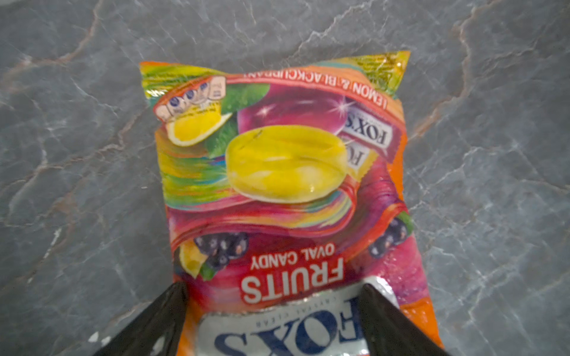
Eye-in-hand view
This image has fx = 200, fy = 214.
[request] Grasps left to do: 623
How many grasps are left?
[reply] 623 grasps
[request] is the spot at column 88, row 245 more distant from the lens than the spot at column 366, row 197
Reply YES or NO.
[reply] YES
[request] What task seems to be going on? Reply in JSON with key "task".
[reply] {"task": "picking up a packet"}
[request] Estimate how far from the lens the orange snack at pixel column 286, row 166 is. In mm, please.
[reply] About 83 mm.
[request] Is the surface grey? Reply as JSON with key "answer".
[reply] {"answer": "yes"}
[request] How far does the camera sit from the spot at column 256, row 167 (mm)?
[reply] It's about 83 mm away.
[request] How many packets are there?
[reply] Just one
